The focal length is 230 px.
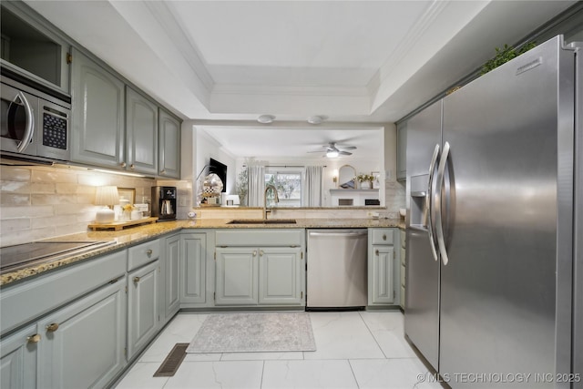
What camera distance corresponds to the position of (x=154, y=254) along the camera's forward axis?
6.07 feet

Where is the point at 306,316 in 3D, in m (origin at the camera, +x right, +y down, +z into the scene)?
(0.15, 1.21, 2.31)

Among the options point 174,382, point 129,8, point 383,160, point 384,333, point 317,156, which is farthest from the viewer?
point 317,156

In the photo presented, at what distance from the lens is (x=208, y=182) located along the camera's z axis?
309 centimetres

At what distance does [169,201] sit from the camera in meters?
2.70

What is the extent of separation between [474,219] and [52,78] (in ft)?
7.76

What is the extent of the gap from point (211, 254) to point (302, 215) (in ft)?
4.00

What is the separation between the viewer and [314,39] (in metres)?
1.85

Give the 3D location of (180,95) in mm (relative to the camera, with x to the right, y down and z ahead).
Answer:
(-1022, -916, 2162)

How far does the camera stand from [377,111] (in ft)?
8.52

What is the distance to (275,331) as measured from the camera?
2.05m

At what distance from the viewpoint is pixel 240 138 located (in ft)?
15.8

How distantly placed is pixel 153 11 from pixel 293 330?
257cm

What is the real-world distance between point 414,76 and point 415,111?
805mm

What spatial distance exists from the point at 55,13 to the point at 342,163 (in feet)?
21.9

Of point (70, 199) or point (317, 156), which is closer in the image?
point (70, 199)

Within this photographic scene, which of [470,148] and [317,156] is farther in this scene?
[317,156]

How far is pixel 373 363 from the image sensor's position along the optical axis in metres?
1.66

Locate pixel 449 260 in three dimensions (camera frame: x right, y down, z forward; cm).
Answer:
(88, 37, 131)

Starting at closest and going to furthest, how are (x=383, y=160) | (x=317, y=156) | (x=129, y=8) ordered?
(x=129, y=8) → (x=383, y=160) → (x=317, y=156)

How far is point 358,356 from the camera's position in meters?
1.74

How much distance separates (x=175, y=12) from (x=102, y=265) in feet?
5.44

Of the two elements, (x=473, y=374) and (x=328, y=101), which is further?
(x=328, y=101)
